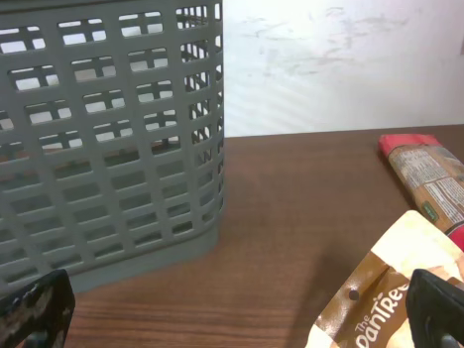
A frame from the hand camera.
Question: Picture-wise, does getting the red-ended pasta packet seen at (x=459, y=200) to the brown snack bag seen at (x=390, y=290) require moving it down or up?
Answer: down

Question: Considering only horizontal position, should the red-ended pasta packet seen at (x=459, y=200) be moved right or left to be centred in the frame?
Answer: left

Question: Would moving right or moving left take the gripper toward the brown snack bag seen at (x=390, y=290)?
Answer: right

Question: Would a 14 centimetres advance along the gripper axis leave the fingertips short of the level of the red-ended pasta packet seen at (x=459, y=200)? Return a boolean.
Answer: true

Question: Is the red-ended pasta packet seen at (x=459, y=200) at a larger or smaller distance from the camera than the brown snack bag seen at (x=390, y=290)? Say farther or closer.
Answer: farther

